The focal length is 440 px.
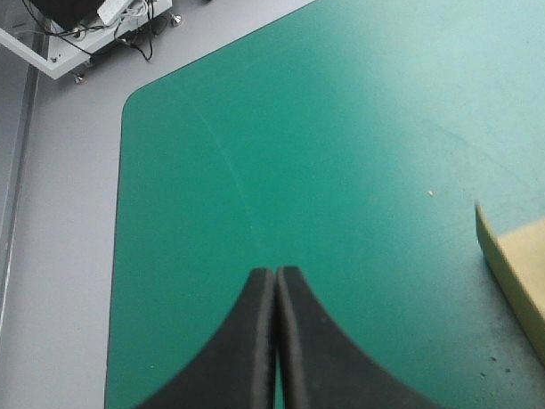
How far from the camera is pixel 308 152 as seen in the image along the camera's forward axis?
460 millimetres

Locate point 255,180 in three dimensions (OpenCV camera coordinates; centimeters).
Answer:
(-1.9, -2.6, 47.8)

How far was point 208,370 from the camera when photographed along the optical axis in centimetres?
7.3

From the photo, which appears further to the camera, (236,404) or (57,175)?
(57,175)

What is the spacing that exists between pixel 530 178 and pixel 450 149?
6.7 centimetres

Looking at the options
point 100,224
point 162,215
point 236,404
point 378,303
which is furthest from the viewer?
point 100,224

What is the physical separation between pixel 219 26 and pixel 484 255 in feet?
6.307

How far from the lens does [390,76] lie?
45.0 centimetres

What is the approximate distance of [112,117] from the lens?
2116 millimetres

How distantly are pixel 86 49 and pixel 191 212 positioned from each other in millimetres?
2160

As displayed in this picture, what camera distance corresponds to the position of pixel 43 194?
6.974 feet

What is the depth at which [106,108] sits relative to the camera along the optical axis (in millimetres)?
2172

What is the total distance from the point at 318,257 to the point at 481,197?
14.7 cm

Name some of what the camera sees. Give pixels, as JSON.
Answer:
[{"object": "box", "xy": [523, 269]}]

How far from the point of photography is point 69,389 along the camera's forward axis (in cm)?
159.0

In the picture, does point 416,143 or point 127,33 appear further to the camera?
point 127,33

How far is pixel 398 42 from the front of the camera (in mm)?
461

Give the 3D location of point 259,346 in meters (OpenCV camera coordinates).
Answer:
(-0.002, 0.025, 0.080)
